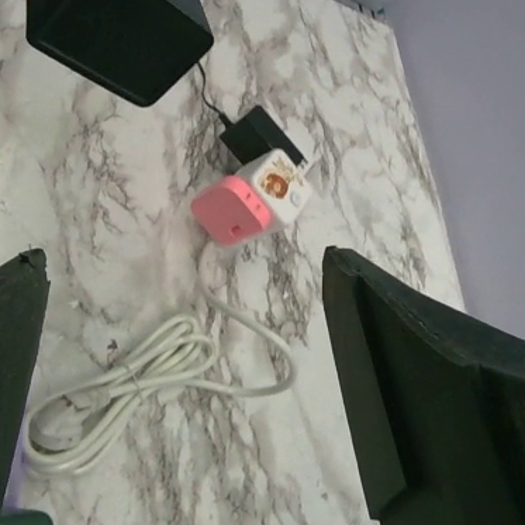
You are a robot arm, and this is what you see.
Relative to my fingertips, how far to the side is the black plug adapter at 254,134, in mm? 49mm to the right, more or less.
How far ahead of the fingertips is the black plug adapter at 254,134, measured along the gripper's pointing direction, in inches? Approximately 12in.
